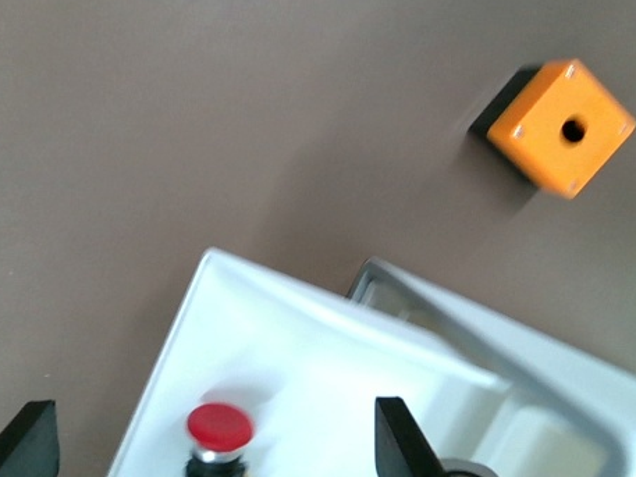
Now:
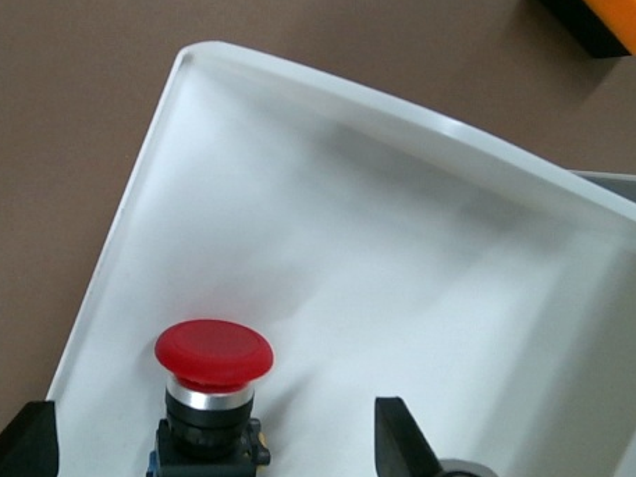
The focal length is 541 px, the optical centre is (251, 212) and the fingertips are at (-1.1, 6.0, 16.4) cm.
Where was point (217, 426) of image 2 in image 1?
[220, 471]
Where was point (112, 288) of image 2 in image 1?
[161, 381]
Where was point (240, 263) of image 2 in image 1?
[238, 371]
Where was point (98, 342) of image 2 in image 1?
[152, 414]
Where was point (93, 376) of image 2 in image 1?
[148, 434]
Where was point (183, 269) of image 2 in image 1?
[204, 373]
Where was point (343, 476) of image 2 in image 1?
out of view
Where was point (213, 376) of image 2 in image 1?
[219, 442]
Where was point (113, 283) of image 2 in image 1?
[162, 379]
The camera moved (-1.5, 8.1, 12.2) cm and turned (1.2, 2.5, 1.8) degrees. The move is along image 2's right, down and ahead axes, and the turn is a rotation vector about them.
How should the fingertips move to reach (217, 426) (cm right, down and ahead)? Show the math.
In image 1: (220, 471)
Lens distortion: small
Corrected for the turn = (220, 471) rotated by (-1.2, -2.5, -1.8) degrees = (204, 487)
Shift in y = 487 − 426 = 61 px
Pixels from centre = 487 − 212 = 275 px
Depth = (focal length × move down − pixels from centre × move ahead) ÷ shift = (541 × 8.1 − 275 × 12.2) ÷ 61 = (4382.1 − 3355) ÷ 61 = 1027.1 ÷ 61 = 16.8 cm
Right of the camera = (x − centre x) × depth ÷ focal length = (217 − 251) × 16.8 ÷ 541 = -1.1 cm
Down from the camera = (y − centre y) × depth ÷ focal length = (426 − 212) × 16.8 ÷ 541 = 6.6 cm
From the fingertips = (right, down, depth) − fingertips = (-1.1, 6.6, 16.8) − (-1.1, 6.0, 16.4) = (0.0, 0.6, 0.4) cm
If I closed now, would that point be between the fingertips? yes
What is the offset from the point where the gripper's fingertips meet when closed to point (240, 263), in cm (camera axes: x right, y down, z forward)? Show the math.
In image 1: (238, 371)
Lens distortion: small
Corrected for the turn = (238, 371) rotated by (-1.2, -2.5, -1.8) degrees = (219, 384)
Shift in y = 384 − 263 = 121 px
Pixels from centre = 384 − 212 = 172 px
Depth = (focal length × move down − pixels from centre × move ahead) ÷ shift = (541 × 8.1 − 172 × 12.2) ÷ 121 = (4382.1 − 2098.4) ÷ 121 = 2283.7 ÷ 121 = 18.9 cm
Right of the camera = (x − centre x) × depth ÷ focal length = (240 − 251) × 18.9 ÷ 541 = -0.4 cm
Down from the camera = (y − centre y) × depth ÷ focal length = (263 − 212) × 18.9 ÷ 541 = 1.8 cm
From the fingertips = (right, down, depth) − fingertips = (-0.4, 1.8, 18.9) − (-1.1, 6.0, 16.4) = (0.7, -4.2, 2.5) cm
If I closed now, would that point be between the fingertips? no
